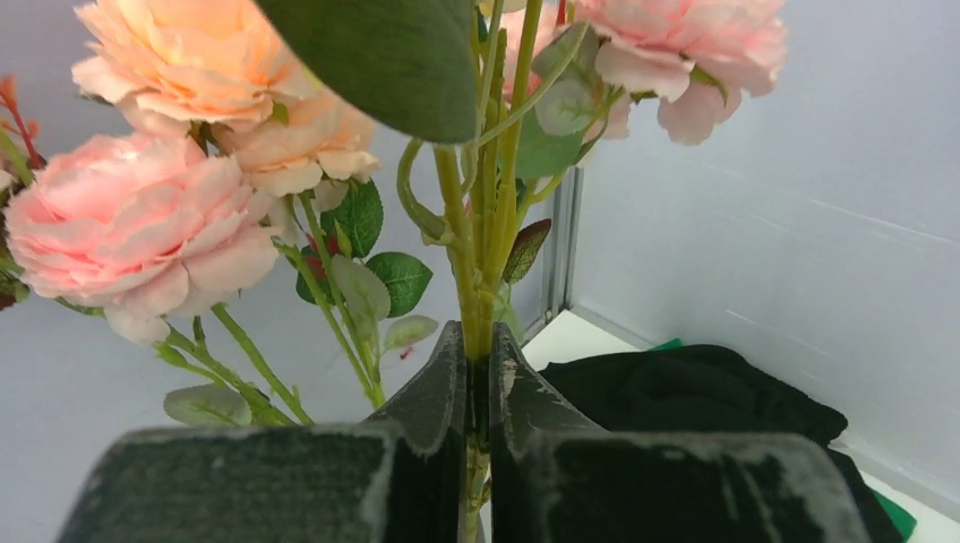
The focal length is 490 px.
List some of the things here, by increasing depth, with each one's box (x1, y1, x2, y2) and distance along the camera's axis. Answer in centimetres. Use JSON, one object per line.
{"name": "green cloth", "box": [873, 490, 917, 541], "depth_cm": 41.8}
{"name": "black cloth", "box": [541, 345, 903, 543], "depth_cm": 45.9}

